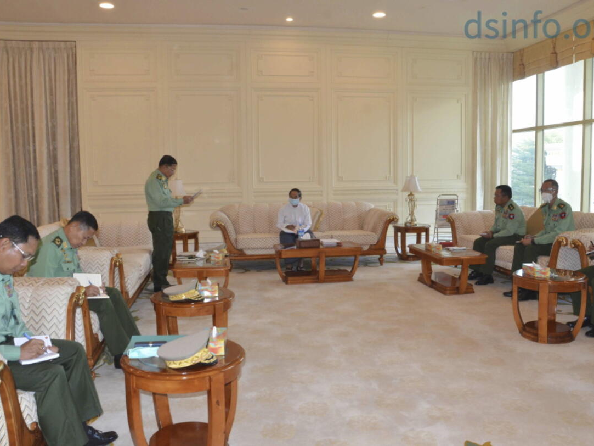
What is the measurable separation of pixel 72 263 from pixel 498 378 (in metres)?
3.06

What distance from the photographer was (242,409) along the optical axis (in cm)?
326

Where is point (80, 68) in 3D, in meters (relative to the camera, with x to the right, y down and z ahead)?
(-3.45, -2.46, 8.85)

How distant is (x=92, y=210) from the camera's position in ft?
29.8

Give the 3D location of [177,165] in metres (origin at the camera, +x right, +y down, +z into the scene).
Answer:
(-1.98, -0.96, 9.21)

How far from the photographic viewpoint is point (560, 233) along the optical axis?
5.65m

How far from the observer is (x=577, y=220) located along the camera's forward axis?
631cm

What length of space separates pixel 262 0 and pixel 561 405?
638 centimetres

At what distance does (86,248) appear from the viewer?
5371mm

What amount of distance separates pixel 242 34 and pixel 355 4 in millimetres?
2118

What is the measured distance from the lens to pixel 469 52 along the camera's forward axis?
9924mm

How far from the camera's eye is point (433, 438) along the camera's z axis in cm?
287

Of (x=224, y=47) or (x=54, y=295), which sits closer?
(x=54, y=295)

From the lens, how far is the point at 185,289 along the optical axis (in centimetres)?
400

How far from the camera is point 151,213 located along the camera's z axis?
6.33m

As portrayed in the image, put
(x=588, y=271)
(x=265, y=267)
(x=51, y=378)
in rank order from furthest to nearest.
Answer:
(x=265, y=267), (x=588, y=271), (x=51, y=378)

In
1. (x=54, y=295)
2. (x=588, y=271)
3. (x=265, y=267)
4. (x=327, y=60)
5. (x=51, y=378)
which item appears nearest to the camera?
(x=51, y=378)

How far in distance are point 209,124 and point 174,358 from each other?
23.6ft

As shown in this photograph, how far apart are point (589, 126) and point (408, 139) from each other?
2.89m

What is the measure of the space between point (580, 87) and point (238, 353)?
25.6 feet

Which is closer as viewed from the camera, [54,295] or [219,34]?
[54,295]

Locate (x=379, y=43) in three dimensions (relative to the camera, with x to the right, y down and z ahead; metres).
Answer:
(1.42, -3.10, 9.54)

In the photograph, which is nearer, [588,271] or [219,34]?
[588,271]
